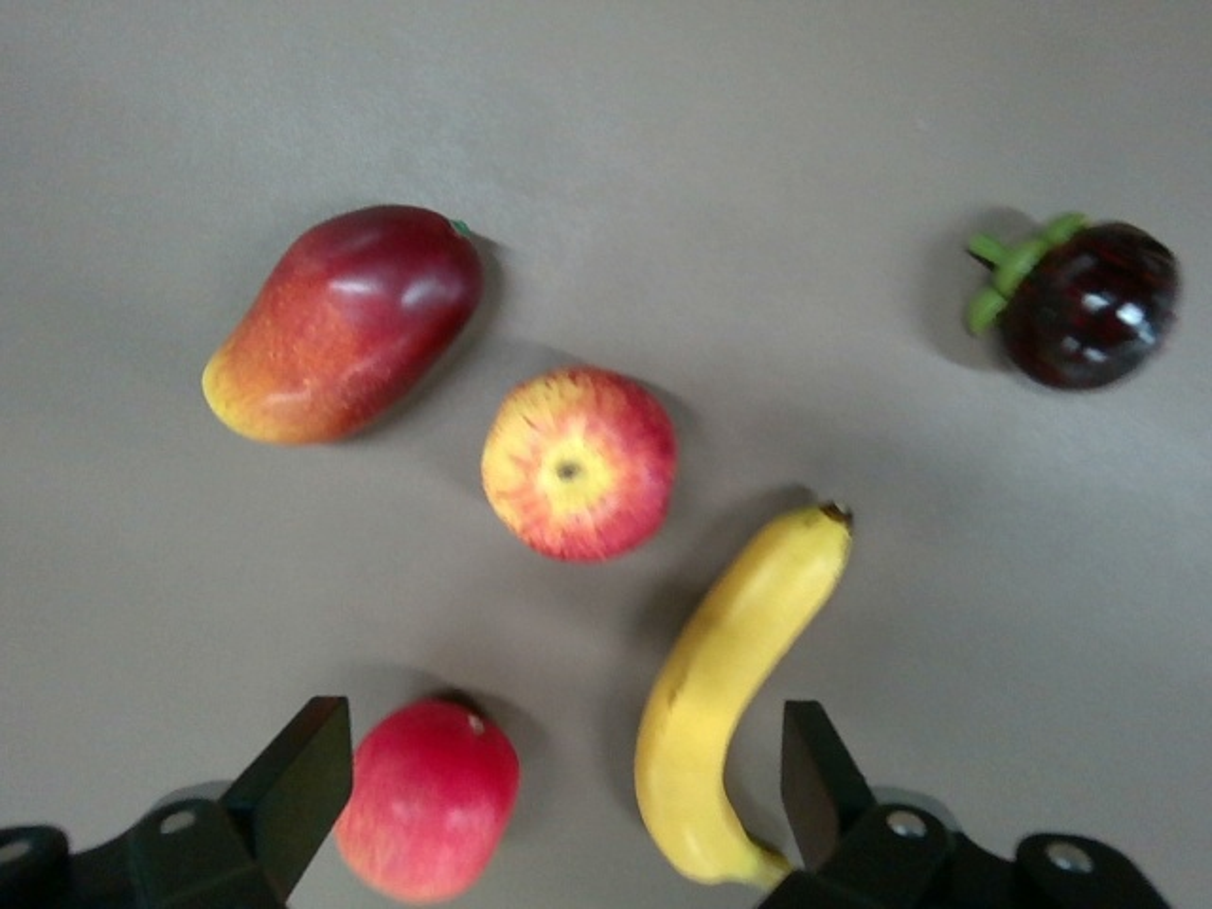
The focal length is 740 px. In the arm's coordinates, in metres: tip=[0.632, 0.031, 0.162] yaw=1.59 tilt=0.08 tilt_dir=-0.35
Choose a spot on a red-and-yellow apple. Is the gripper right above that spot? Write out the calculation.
Red-and-yellow apple: at (419, 832)
Spot straight below the gripper: (600, 538)
Gap right in the image ≈ -0.072 m
Gap up in the image ≈ -0.103 m
Image right, in the arm's axes = (cos(yaw), sin(yaw)) = (cos(1.59), sin(1.59)) = (-0.019, 1.000)
Image up, in the arm's axes = (-sin(yaw), cos(yaw)) = (-1.000, -0.019)
Move = gap right · image right + gap up · image up = -0.072 · (-0.019, 1.000) + (-0.103) · (-1.000, -0.019) = (0.104, -0.070) m
New position = tip + move = (0.632, 0.031) + (0.104, -0.070) = (0.736, -0.039) m
Length of the move = √(0.104² + (-0.070)²) = 0.125 m
Lined up (within 0.02 m)? 0.125 ≥ 0.02, so no
